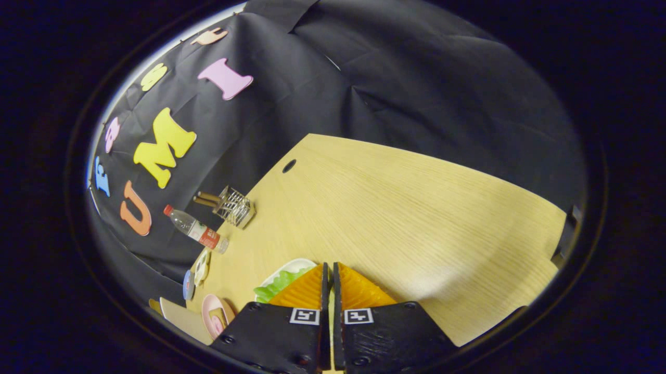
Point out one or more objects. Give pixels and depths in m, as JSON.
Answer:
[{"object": "white tray", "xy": [291, 267], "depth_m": 0.187}]

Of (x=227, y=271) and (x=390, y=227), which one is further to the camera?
(x=227, y=271)

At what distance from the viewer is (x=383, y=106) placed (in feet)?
2.127

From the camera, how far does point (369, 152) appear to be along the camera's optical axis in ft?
0.947

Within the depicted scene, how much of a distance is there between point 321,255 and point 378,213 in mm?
94

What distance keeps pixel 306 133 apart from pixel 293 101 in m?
0.193

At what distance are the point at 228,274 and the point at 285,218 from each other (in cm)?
24.9

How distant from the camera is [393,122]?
69.9cm

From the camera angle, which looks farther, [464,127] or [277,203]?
[464,127]

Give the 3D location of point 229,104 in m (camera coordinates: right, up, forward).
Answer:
(-0.480, 0.433, 0.527)

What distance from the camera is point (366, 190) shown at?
230 mm

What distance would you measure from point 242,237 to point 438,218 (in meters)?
0.430

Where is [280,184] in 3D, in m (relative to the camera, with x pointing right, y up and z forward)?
(-0.153, 0.015, 0.425)

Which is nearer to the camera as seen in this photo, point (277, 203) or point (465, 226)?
point (465, 226)

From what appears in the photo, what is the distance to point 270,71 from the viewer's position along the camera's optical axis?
53.0 centimetres

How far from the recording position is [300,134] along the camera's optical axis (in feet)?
2.417

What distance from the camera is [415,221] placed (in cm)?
15.5

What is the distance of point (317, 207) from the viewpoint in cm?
27.2
